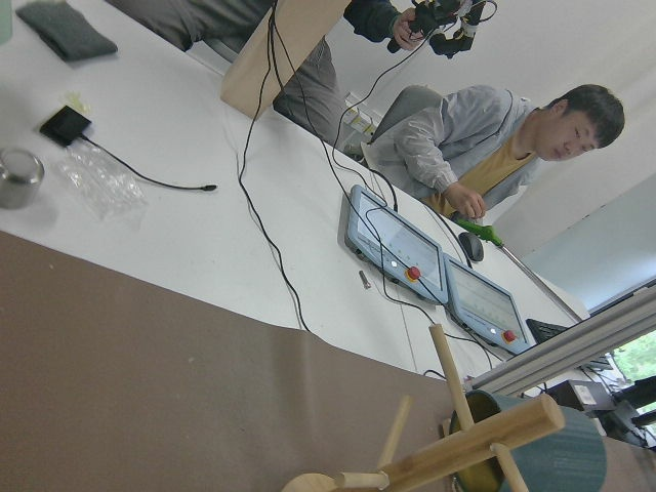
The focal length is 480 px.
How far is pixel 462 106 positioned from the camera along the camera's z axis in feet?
5.228

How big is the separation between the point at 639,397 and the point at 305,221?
1267 millimetres

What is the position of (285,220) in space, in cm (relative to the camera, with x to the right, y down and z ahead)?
(-8.6, -5.5, 94.5)

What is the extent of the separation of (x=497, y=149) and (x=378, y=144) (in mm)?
415

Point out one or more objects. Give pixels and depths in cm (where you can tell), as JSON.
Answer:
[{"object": "storage rack", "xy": [482, 442], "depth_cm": 33.4}, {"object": "person", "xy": [502, 144], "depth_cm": 165.9}, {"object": "metal cup", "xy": [18, 177], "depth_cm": 56.7}, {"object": "black cable", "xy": [172, 187]}, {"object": "brown table", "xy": [155, 390], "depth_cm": 45.8}, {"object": "white desk", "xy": [206, 236], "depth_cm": 78.3}]

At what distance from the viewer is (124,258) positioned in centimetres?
65.8

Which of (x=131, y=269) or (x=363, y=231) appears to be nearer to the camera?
(x=131, y=269)

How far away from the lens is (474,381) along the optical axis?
2.554ft

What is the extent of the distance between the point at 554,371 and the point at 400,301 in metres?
0.381

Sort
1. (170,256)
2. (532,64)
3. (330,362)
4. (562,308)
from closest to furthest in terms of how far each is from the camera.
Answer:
(330,362) < (170,256) < (562,308) < (532,64)

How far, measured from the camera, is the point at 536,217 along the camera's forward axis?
265.3 cm

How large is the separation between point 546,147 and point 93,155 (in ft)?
4.466

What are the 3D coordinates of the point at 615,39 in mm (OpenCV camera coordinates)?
(1434, -1048, 2369)

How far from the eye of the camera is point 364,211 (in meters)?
1.114

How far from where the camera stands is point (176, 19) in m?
1.166

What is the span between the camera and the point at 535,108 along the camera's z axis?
5.387 ft

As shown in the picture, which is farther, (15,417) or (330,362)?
(330,362)

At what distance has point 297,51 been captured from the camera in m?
1.021
